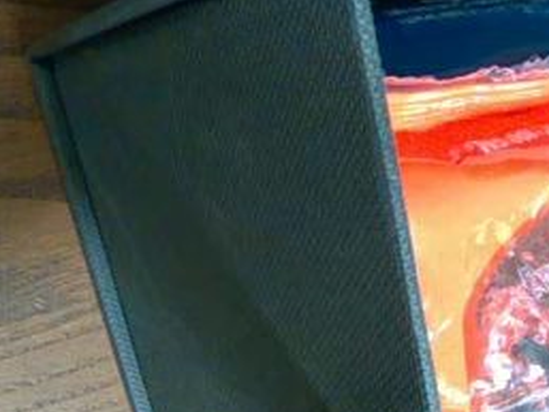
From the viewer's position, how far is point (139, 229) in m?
0.12

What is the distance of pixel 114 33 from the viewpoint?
106 mm

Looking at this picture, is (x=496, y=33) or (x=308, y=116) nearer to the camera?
(x=308, y=116)

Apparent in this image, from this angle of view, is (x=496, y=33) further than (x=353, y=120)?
Yes

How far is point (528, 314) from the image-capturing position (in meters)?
0.11

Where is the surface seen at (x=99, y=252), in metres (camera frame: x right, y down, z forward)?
(-0.034, 0.009, 0.136)

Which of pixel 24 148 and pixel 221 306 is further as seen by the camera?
pixel 24 148

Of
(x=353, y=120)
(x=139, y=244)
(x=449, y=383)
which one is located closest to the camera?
(x=353, y=120)

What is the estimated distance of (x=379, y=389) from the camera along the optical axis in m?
0.08

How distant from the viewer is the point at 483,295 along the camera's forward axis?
104 millimetres

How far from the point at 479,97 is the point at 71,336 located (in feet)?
0.29

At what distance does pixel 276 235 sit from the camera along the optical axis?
0.291ft

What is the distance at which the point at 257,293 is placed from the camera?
9.7cm

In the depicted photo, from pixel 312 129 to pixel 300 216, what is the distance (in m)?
0.01

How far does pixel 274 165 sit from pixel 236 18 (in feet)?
0.06

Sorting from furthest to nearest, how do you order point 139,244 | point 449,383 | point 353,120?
1. point 139,244
2. point 449,383
3. point 353,120

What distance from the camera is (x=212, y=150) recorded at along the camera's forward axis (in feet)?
0.31

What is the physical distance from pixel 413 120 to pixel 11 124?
73 millimetres

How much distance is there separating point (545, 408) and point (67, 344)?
0.09 meters

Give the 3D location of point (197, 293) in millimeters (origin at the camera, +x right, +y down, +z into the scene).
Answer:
(-12, 14, 111)

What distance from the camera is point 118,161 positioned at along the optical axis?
119 mm

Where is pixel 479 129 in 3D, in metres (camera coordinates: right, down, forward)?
(0.031, -0.012, 0.105)
